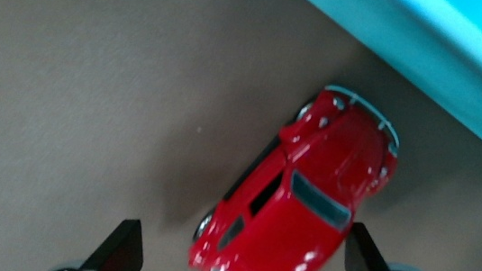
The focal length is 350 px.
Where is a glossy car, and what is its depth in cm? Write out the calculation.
Pixel: (284, 218)
Endpoints: (252, 164), (341, 242)
Apparent size = sqrt((341 - 252)**2 + (242 - 164)**2) = 118 px
Real size ~ 4.8 cm
Depth = focal length * real size / apparent size = 350 * 4.8 / 118 = 14.2 cm
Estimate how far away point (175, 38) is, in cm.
14.4
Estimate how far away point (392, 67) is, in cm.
15.3
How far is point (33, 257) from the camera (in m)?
0.158
